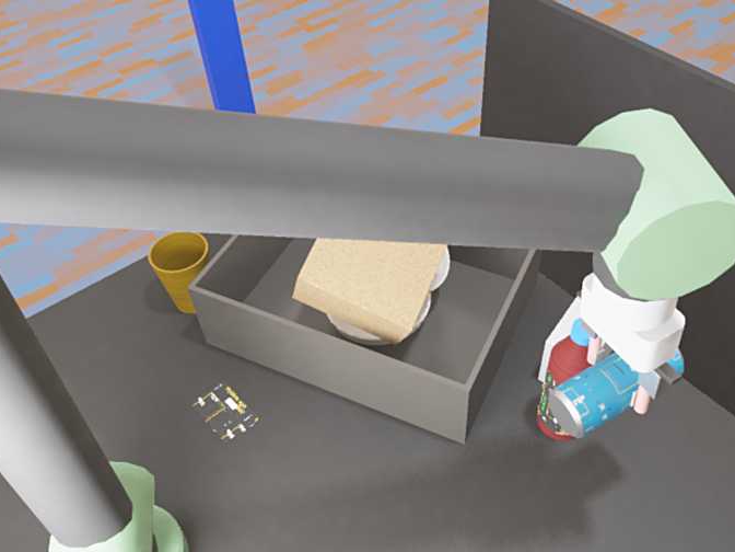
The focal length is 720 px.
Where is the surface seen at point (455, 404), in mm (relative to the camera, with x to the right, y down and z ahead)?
(106, 154, 859)

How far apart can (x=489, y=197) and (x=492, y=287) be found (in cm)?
64.2

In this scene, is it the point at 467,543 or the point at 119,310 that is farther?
the point at 119,310

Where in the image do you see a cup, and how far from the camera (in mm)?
(178, 257), 1088 mm

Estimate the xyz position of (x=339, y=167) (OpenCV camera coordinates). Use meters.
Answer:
(-0.017, -0.065, 0.433)

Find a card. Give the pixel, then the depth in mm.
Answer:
(225, 412), 969 mm

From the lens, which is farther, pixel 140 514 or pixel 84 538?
pixel 140 514

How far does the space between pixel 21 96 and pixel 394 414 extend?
651 millimetres

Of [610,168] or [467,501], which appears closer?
[610,168]

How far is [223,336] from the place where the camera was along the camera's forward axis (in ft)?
3.324

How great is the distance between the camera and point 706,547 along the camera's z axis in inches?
31.79

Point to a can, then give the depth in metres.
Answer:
(597, 394), 0.678 metres

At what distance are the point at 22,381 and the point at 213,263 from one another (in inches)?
18.67

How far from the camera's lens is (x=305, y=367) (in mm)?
966

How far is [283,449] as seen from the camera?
92.6 cm

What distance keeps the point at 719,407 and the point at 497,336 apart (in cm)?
31.7

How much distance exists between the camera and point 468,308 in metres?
1.063

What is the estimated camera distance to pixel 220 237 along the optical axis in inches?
47.30

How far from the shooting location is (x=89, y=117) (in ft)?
1.317

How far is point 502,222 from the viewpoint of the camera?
18.52 inches
